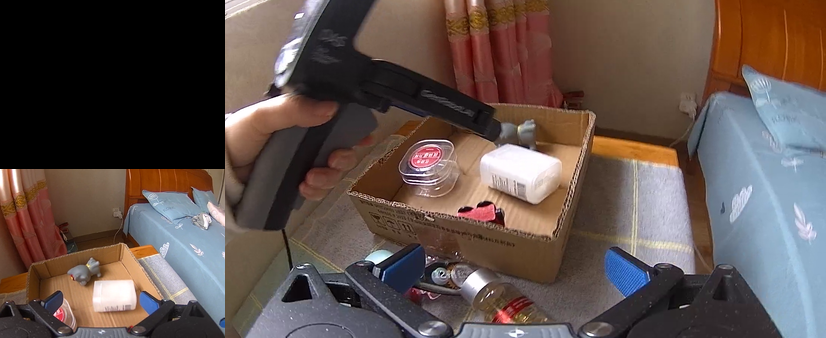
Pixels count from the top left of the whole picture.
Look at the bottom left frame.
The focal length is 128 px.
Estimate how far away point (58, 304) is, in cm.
11.8
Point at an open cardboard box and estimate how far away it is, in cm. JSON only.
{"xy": [123, 253], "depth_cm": 34.3}
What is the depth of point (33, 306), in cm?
8.1
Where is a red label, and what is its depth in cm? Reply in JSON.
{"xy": [59, 314], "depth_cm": 20.9}
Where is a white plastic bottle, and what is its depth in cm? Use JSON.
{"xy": [114, 295], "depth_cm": 23.8}
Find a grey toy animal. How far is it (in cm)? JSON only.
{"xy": [84, 273], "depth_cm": 28.8}
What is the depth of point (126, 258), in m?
0.337
